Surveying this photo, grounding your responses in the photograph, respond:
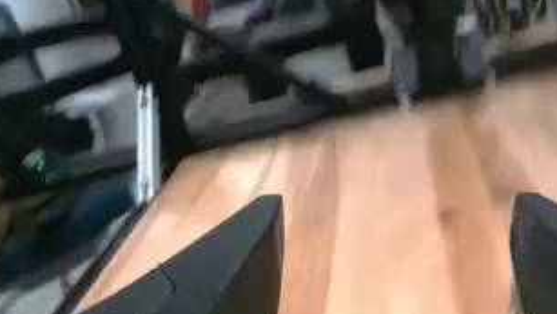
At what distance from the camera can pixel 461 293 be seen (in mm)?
375

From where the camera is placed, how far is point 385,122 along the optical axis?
714 millimetres

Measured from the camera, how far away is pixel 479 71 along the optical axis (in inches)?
27.50

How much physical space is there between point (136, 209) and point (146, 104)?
0.147 metres

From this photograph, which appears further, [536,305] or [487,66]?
[487,66]

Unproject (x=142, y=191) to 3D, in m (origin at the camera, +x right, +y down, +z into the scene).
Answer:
(-0.157, 0.039, 0.717)

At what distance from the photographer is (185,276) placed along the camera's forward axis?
74mm

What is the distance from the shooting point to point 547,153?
511mm

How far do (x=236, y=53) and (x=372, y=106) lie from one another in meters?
0.189

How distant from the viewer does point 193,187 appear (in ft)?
2.305

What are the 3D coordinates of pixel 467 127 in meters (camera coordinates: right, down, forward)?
(0.205, -0.032, 0.620)

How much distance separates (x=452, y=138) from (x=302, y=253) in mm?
224

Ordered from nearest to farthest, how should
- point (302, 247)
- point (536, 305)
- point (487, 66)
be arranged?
point (536, 305)
point (302, 247)
point (487, 66)

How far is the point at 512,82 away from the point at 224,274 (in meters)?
0.712

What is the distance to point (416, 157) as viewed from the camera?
590mm

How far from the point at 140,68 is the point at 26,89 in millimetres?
206

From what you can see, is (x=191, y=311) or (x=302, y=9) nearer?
(x=191, y=311)

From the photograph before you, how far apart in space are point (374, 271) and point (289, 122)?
37.7cm

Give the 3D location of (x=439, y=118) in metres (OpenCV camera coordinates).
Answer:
(0.190, -0.045, 0.672)

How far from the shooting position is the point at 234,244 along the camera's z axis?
0.085 meters

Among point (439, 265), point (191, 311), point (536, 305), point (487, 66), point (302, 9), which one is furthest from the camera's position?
point (487, 66)

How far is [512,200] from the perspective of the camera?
45.9 cm
